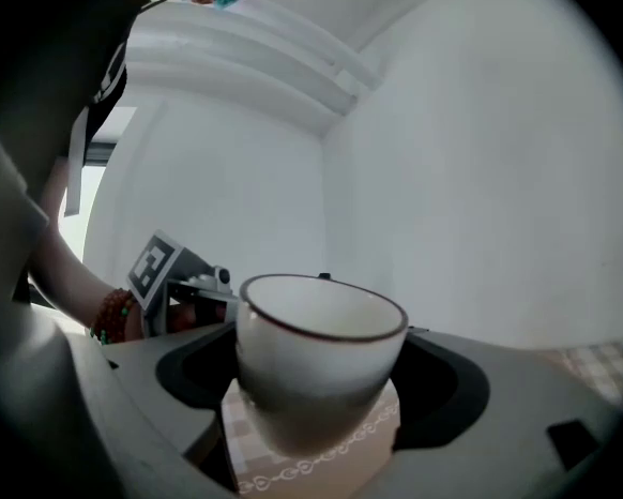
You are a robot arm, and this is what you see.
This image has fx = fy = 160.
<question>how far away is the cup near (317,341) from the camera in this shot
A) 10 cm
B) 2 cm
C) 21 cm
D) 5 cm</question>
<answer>D</answer>
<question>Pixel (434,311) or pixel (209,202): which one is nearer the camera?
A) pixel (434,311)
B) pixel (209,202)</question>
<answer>A</answer>
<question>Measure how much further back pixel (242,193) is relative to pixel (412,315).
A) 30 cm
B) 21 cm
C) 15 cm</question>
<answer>B</answer>
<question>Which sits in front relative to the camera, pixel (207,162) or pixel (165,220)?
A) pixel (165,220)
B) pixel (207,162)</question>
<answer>A</answer>
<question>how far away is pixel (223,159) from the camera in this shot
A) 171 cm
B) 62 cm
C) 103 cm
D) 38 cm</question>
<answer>B</answer>
